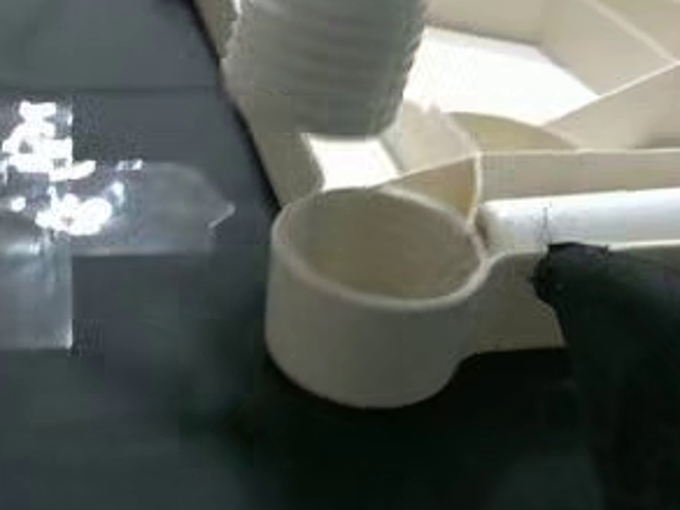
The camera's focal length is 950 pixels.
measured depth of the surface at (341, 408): 26 cm
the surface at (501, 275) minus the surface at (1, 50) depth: -16 cm
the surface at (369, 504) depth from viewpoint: 23 cm
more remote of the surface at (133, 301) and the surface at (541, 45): The surface at (541, 45)
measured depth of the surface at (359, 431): 25 cm
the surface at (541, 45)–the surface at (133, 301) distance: 28 cm
